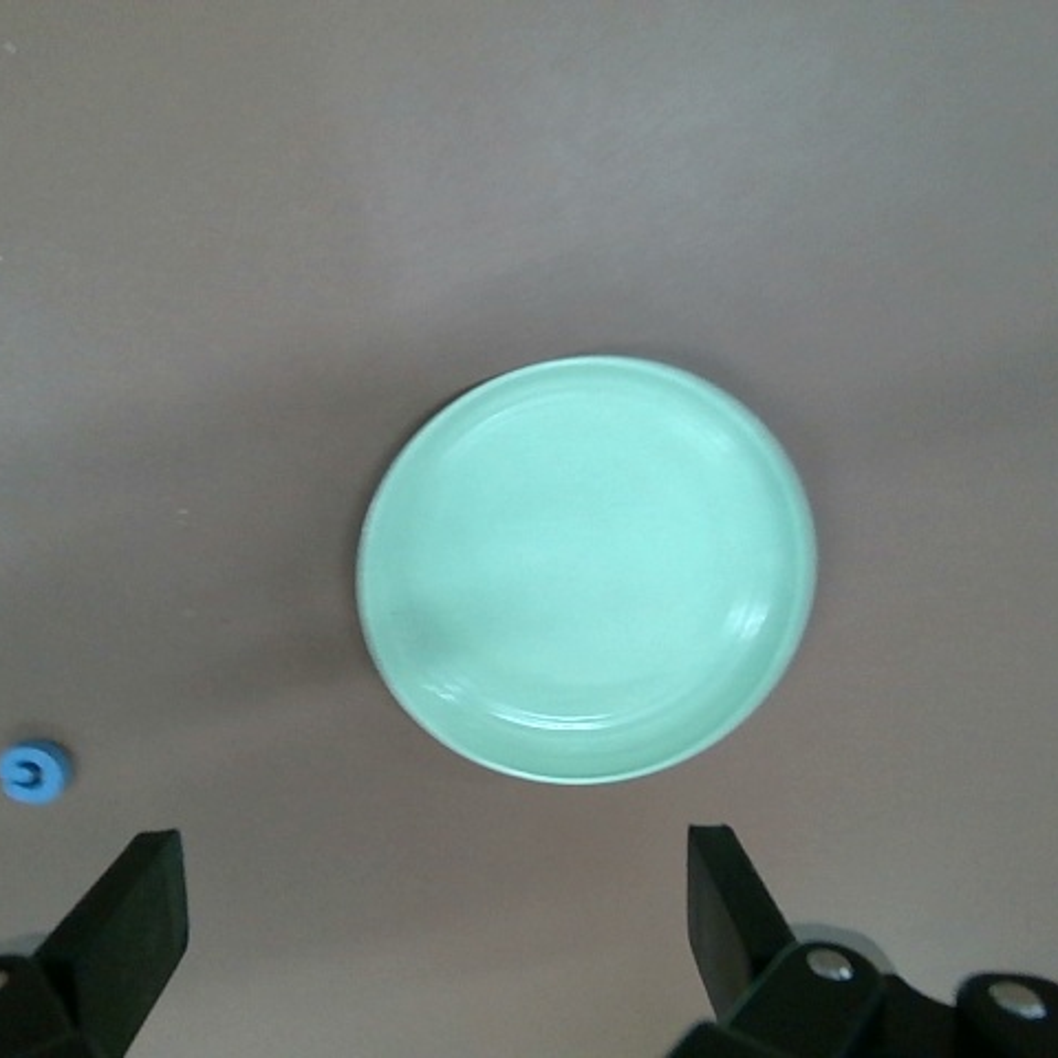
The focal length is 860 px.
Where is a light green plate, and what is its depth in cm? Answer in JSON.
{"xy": [587, 545], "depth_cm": 39.1}
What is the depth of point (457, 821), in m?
0.435
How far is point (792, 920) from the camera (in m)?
0.457
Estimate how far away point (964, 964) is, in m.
0.468
